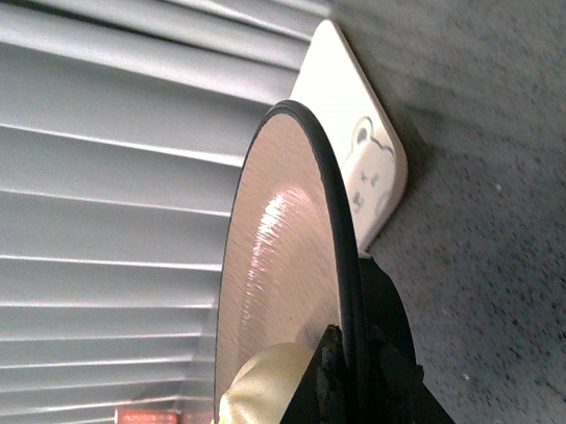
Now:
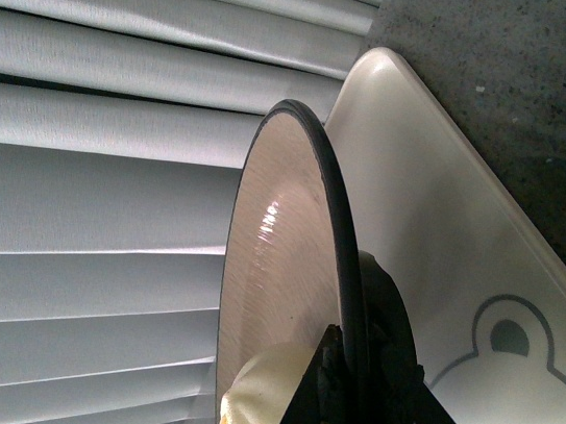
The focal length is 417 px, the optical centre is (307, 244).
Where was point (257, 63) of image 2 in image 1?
[261, 28]
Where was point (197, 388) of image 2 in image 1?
[209, 299]
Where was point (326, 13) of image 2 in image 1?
[298, 1]
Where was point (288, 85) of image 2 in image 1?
[278, 43]
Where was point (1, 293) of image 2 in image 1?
[91, 180]
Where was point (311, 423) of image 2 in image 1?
on the gripper
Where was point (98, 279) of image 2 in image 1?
[151, 179]
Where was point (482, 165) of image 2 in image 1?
[351, 60]
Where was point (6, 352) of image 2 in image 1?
[80, 237]
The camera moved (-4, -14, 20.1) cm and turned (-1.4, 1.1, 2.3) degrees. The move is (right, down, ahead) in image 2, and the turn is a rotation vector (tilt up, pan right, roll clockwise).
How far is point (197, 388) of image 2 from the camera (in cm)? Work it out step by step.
Same point in image 1: (209, 299)
Lens distortion: small
Corrected for the turn = (209, 299) rotated by (1.4, -1.1, -2.3) degrees = (203, 293)
Shift in y = 293 − 388 = -95 px
Pixels from centre = 293 − 244 = 49 px
Depth = (focal length × move down − pixels from centre × move ahead) / shift = (417 × (-14) − 49 × 20.1) / (-95) = (-5838 − 984.9) / (-95) = -6822.9 / (-95) = 71.8 cm
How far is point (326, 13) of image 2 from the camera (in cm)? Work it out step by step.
Same point in image 1: (298, 1)
Lens distortion: small
Corrected for the turn = (298, 1) rotated by (1.4, -1.1, -2.3) degrees = (280, -12)
Shift in x = 280 − 326 = -46 px
Pixels from centre = 280 − 307 = -27 px
Depth = (focal length × move right − pixels from centre × move ahead) / shift = (417 × (-4) − (-27) × 20.1) / (-46) = (-1668 − (-542.7)) / (-46) = -1125.3 / (-46) = 24.5 cm
